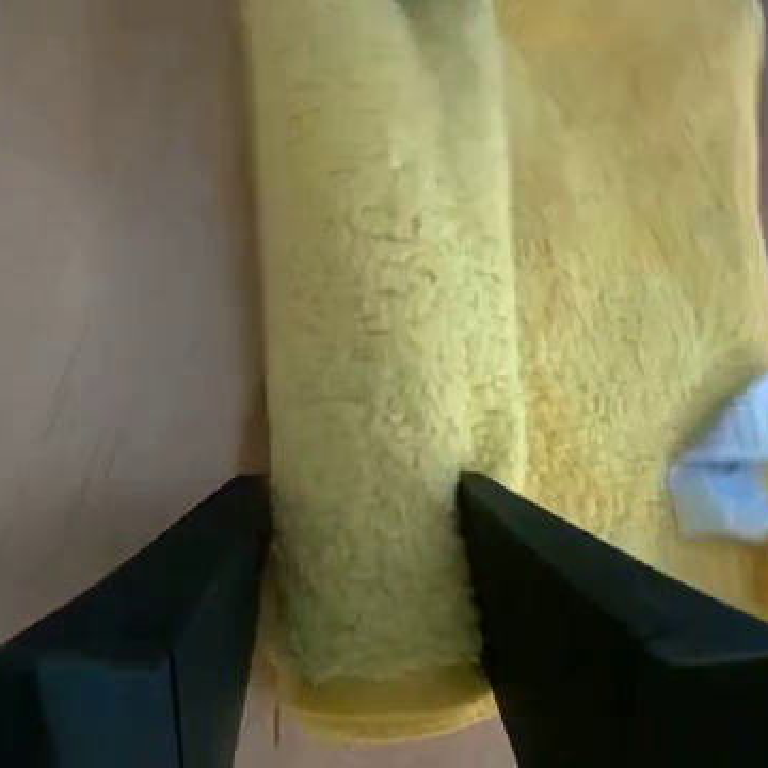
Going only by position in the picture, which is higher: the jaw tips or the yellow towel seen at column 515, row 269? the yellow towel seen at column 515, row 269
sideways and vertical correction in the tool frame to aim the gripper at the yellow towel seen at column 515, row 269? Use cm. right: 3.1 cm, then up: 3.2 cm
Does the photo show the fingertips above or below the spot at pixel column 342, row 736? above
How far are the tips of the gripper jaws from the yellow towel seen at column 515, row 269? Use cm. 5.3 cm
